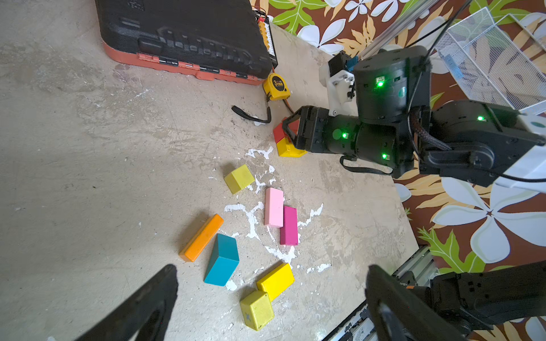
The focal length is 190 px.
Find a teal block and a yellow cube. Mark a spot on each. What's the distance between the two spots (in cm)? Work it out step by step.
Teal block: pixel (222, 263), depth ≈ 24.1 cm
Yellow cube: pixel (256, 308), depth ≈ 24.2 cm
Difference in the image plane ≈ 6.9 cm
Depth difference = 24.2 - 24.1 = 0.1 cm
Distance = √(difference in the image plane² + depth difference²) = √(6.9² + 0.1²) = 6.9 cm
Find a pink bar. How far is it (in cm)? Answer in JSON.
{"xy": [273, 194], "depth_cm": 33.6}
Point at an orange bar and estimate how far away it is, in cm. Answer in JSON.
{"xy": [194, 247], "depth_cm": 22.3}
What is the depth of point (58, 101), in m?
0.22
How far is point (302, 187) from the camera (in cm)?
40.4
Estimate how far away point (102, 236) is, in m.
0.20
